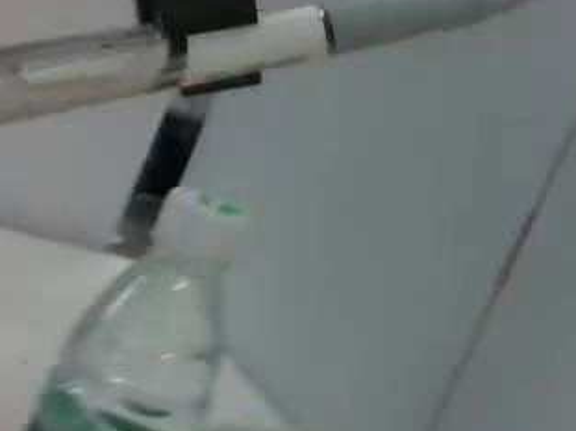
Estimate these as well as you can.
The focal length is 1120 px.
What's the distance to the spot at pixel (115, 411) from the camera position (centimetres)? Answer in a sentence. The z-distance from the camera to the spot at pixel (115, 411) is 41.7 centimeters.
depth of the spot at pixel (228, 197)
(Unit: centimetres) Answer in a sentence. In camera coordinates, the spot at pixel (228, 197) has a depth of 92.0 centimeters.
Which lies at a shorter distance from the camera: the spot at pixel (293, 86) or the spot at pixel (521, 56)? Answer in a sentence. Comparing how far the spot at pixel (293, 86) and the spot at pixel (521, 56) are from the camera, the nearer is the spot at pixel (521, 56).
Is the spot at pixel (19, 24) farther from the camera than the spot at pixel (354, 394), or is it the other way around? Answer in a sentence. Comparing how far the spot at pixel (19, 24) and the spot at pixel (354, 394) are from the camera, the farther is the spot at pixel (19, 24).
